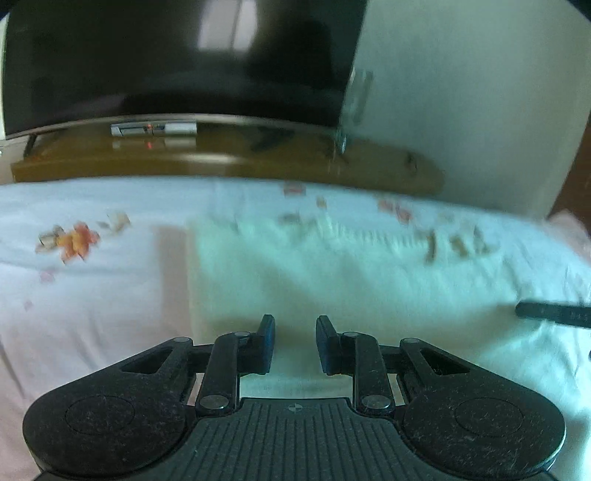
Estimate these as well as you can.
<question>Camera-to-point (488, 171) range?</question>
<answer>112.8 cm from the camera.</answer>
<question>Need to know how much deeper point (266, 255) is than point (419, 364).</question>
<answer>Roughly 15.3 cm.</answer>
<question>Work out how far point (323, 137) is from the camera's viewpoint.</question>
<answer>86.2 cm.</answer>
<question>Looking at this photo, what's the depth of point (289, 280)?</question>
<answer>The depth is 21.3 cm.</answer>
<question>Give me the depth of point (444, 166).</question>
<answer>Its depth is about 109.7 cm.</answer>
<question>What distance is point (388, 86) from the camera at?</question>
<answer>85.5 cm from the camera.</answer>
